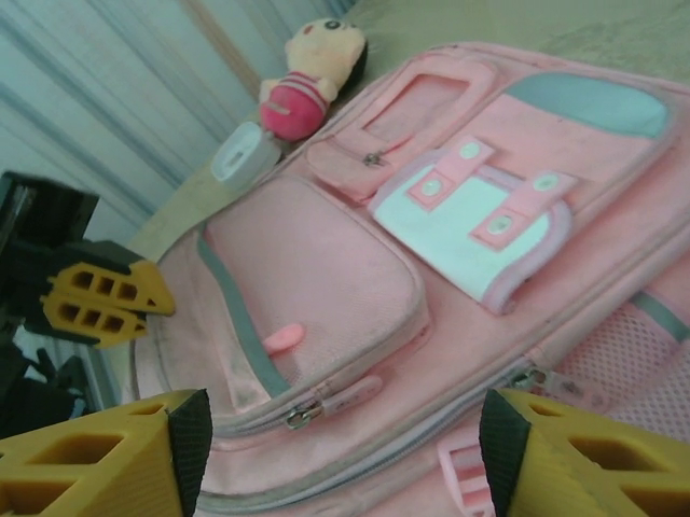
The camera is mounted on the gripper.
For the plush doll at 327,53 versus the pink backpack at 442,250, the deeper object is the plush doll.
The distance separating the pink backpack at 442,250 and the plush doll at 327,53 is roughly 0.40 metres.
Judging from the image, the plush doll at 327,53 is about 0.17 metres long.
